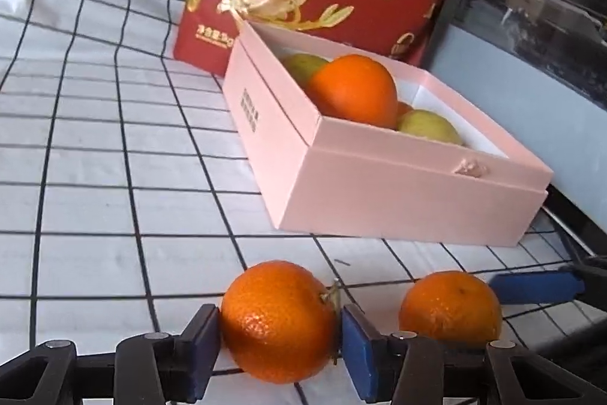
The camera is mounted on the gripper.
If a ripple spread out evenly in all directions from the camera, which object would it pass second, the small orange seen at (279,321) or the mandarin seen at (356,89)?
the mandarin
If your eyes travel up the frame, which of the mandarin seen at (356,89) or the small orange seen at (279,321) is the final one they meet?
the mandarin
